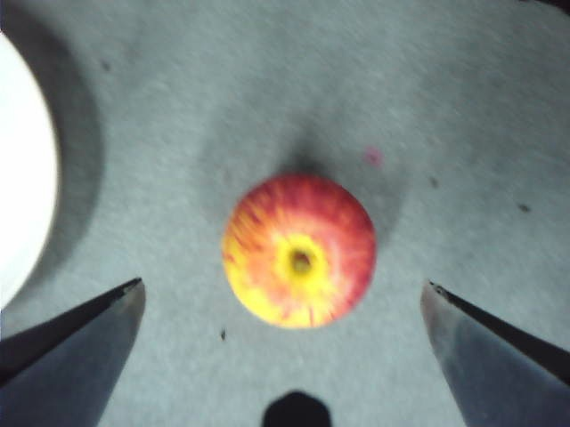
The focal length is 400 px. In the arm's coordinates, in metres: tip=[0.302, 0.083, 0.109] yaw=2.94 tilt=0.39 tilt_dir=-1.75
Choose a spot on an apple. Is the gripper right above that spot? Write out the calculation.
Apple: pixel (299, 251)
Where the gripper would land: (292, 274)
Gap right in the image ≈ 0.003 m
Gap up in the image ≈ 0.010 m
Image right, in the arm's axes = (cos(yaw), sin(yaw)) = (cos(2.94), sin(2.94)) = (-0.980, 0.200)
Image up, in the arm's axes = (-sin(yaw), cos(yaw)) = (-0.200, -0.980)
Move = gap right · image right + gap up · image up = 0.003 · (-0.980, 0.200) + 0.010 · (-0.200, -0.980) = (-0.005, -0.009) m
Goal = tip + move = (0.302, 0.083) + (-0.005, -0.009) = (0.297, 0.074) m
Distance to move = √((-0.005)² + (-0.009)²) = 0.010 m
Lined up (within 0.02 m)? 0.010 < 0.02, so yes
